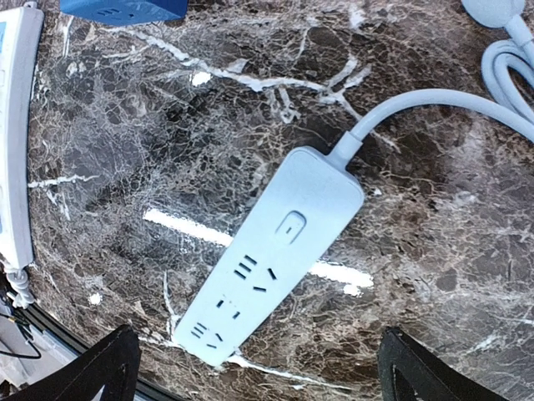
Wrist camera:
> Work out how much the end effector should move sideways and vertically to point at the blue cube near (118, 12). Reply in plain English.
Needs 8.6 cm to the left and 13.2 cm up to point at the blue cube near (118, 12).
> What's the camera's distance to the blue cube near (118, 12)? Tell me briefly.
That's 13.3 cm.
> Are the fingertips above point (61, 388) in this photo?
Yes.
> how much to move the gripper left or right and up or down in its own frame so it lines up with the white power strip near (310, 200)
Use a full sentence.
Move the gripper 2.5 cm to the right and 2.8 cm up.
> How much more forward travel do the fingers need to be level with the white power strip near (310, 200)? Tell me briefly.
About 6.3 cm along the axis.
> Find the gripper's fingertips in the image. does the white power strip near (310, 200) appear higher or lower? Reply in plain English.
In the image, the white power strip near (310, 200) appears higher than the gripper's fingertips.
